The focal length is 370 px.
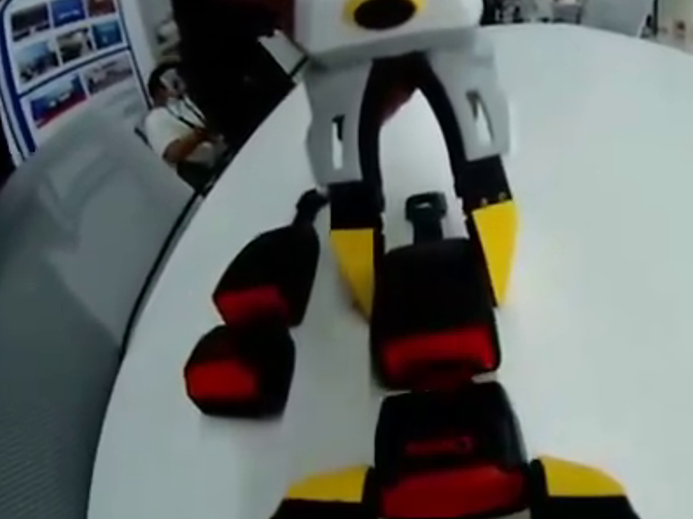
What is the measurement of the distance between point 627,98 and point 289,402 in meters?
0.522

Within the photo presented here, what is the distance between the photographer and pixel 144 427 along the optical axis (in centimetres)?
18.5

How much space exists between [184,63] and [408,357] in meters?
1.252

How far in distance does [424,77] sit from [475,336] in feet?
0.399

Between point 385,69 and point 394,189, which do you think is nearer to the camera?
point 385,69

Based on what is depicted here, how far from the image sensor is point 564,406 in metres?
0.117

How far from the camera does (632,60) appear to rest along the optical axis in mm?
537

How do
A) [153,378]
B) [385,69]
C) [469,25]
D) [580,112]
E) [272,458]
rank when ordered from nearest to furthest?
[469,25], [272,458], [385,69], [153,378], [580,112]

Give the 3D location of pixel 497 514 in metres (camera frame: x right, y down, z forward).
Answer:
(0.043, 0.081, 0.088)

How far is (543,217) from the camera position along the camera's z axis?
209 millimetres

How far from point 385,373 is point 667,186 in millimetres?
253

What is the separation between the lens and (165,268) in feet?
1.071

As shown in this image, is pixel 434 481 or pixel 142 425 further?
pixel 142 425

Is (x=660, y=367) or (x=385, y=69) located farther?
(x=385, y=69)

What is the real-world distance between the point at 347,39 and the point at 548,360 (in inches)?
6.28

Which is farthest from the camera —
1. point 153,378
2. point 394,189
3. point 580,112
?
point 580,112

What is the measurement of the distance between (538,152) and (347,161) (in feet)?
0.657

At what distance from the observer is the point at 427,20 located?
11.9 cm

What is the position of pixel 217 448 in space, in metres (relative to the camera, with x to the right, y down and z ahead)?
(-0.069, 0.088, 0.158)

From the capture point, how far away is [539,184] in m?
0.239

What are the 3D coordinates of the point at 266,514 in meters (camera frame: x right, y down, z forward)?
(-0.040, 0.102, 0.125)

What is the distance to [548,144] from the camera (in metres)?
0.287

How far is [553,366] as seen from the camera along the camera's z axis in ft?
0.434
